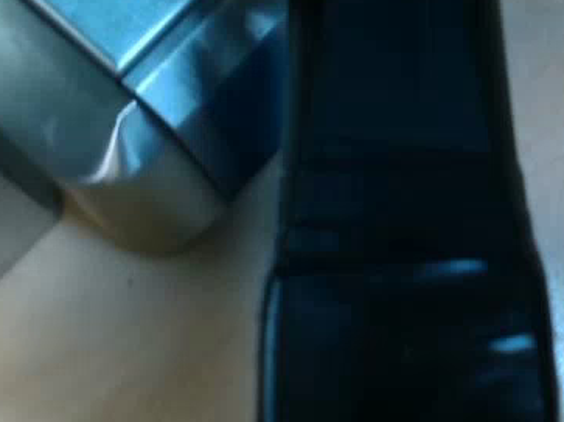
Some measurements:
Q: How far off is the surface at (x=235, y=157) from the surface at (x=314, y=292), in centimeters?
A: 14.4
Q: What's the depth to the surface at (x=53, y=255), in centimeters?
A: 24.9
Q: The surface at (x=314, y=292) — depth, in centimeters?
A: 8.3
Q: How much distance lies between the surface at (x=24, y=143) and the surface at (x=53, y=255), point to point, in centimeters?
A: 5.4
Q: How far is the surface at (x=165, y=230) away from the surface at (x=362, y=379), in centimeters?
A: 15.0
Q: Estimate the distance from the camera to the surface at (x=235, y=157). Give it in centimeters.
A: 22.5
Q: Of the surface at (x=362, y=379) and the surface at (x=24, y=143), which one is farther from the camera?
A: surface at (x=24, y=143)
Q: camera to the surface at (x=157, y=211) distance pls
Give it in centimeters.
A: 21.7
